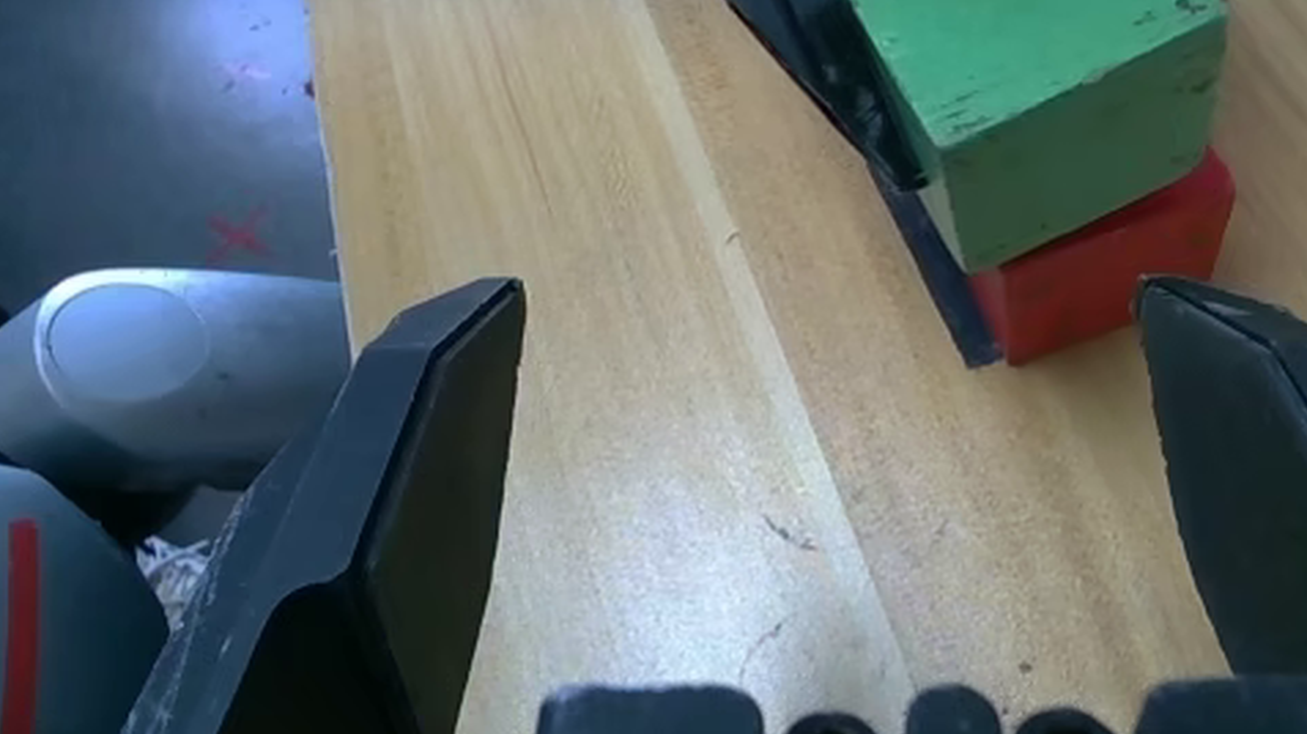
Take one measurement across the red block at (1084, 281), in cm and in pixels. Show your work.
Real span ~ 4.7 cm
Opposite edges: (992, 332), (1235, 199)
Span in pixels = sqrt((1235 - 992)**2 + (332 - 199)**2) = 277 px
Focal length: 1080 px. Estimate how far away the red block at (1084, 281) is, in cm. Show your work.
Distance from the camera = focal length * real span / span in pixels = 1080 * 4.7 / 277 = 18.3 cm
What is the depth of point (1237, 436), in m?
0.103
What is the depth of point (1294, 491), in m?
0.092
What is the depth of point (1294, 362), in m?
0.098
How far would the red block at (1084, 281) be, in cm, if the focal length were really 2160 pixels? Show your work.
Distance from the camera = focal length * real span / span in pixels = 2160 * 4.7 / 277 = 36.6 cm
